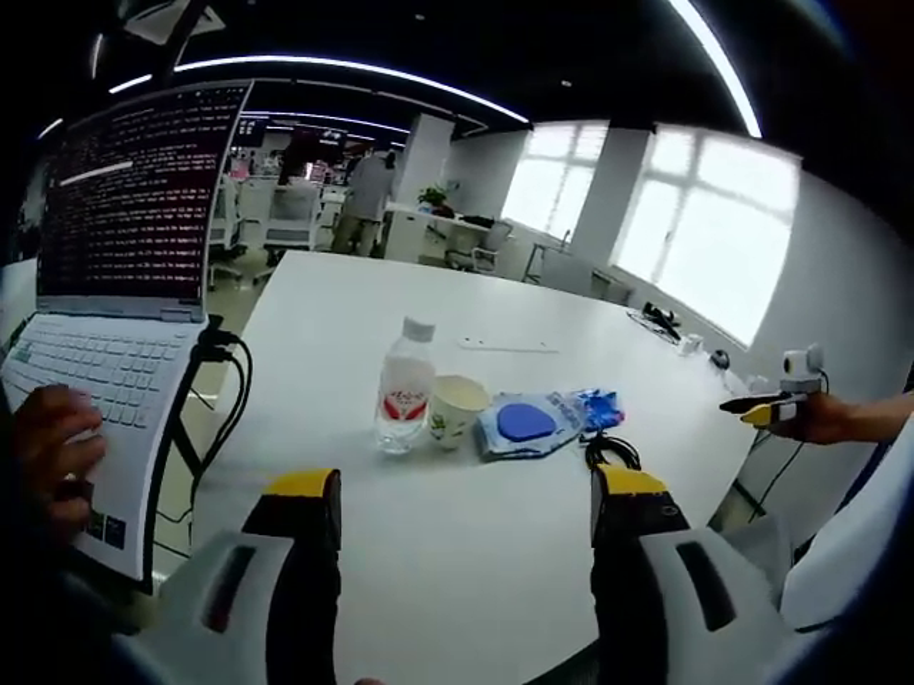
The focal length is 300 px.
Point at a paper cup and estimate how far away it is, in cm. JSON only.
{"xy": [457, 408], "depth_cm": 34.1}
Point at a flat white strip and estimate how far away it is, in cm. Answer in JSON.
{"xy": [507, 344], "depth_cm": 73.2}
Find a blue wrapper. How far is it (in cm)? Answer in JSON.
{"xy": [600, 408], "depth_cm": 56.1}
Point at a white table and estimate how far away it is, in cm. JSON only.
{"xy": [430, 286], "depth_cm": 95.2}
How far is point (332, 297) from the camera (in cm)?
68.4
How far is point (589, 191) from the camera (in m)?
3.13
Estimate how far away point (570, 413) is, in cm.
50.3
